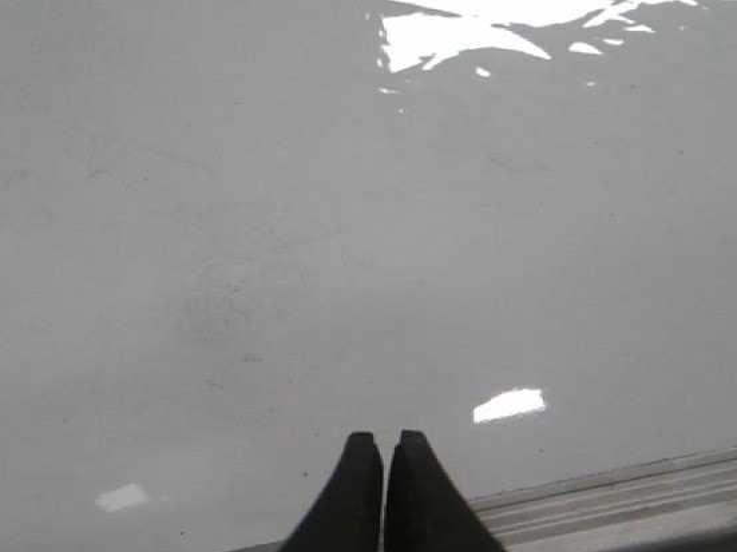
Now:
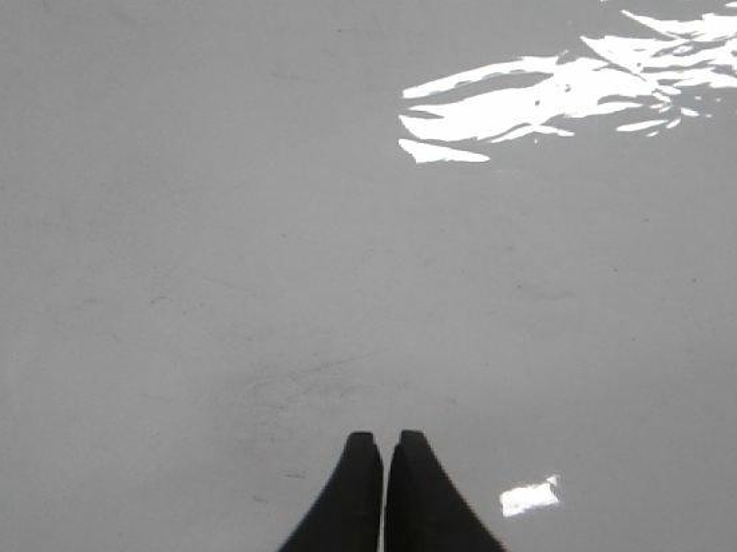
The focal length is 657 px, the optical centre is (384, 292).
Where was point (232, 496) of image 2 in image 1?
[185, 381]
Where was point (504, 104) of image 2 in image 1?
out of view
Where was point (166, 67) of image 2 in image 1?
out of view
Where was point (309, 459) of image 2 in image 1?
[267, 342]
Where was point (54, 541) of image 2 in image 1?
out of view
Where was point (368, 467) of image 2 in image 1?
on the gripper
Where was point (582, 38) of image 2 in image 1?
out of view
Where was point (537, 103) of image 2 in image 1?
out of view
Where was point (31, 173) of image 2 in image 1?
out of view
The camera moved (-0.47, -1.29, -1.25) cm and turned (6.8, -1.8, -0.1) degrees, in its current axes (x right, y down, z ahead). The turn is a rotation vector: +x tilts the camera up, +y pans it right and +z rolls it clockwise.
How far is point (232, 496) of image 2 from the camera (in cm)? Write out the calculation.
Same point in image 1: (185, 381)
Lens distortion: small
Without the rotation = (185, 381) rotated by (-6.8, 1.8, 0.1) degrees = (203, 461)
Parallax in y = 461 - 496 = -35 px
Pixels from centre = 461 - 292 = 169 px
Depth = (focal length * move down - pixels from centre * move ahead) / parallax = (657 * (-1.29) - 169 * (-1.25)) / (-35) = (-847.53 - (-211.25)) / (-35) = -636.28 / (-35) = 18.2 cm
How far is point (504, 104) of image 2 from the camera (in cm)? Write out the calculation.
Same point in image 1: out of view, so can't triangulate
Depth ~ 20.1 cm
